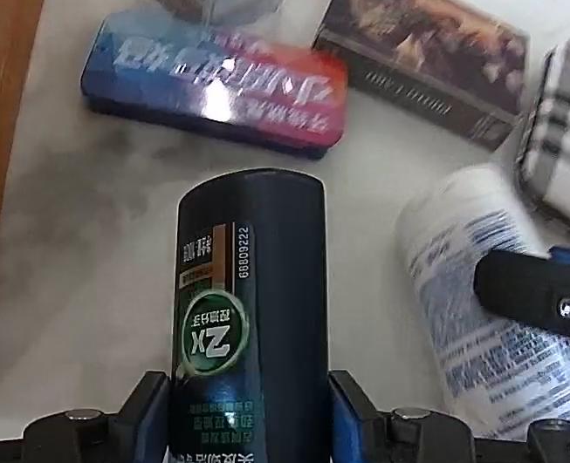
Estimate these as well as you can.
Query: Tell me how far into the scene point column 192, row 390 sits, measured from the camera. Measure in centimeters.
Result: About 13.3 centimeters from the camera.
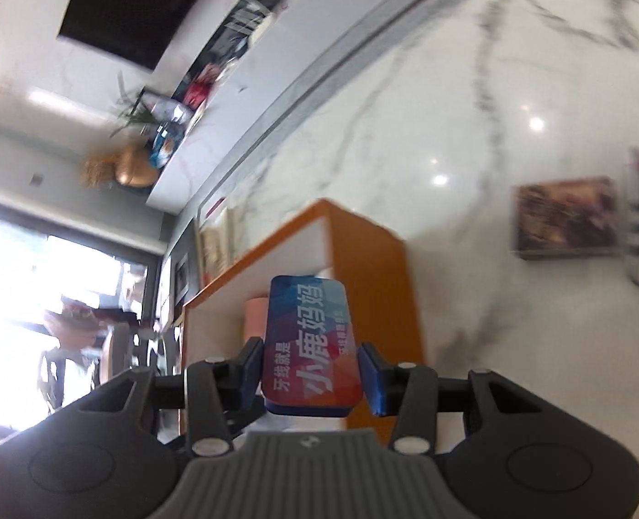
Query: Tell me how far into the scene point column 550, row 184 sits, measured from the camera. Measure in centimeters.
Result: About 22.4 centimeters from the camera.
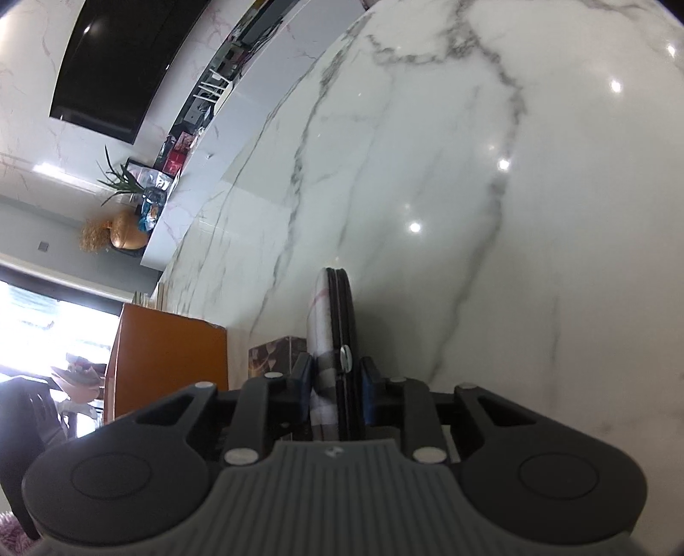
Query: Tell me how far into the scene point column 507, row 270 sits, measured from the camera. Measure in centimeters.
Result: About 13.2 centimeters from the camera.
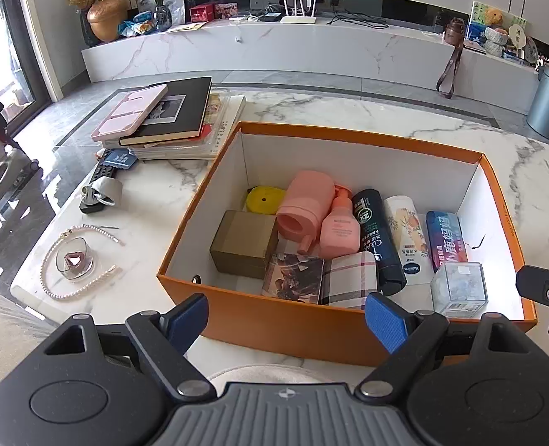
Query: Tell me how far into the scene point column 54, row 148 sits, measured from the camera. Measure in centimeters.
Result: About 146.0 centimeters from the camera.
